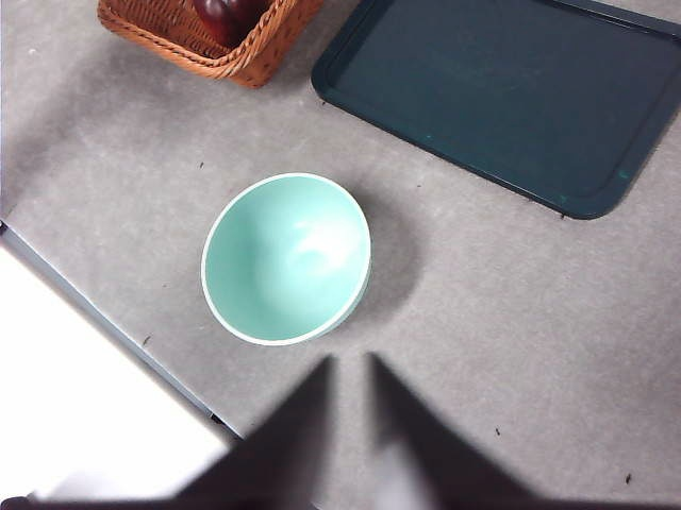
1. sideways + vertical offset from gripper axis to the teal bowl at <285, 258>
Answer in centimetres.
Left 5.0cm, then down 6.6cm
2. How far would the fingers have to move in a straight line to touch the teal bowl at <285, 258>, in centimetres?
Approx. 25.5cm
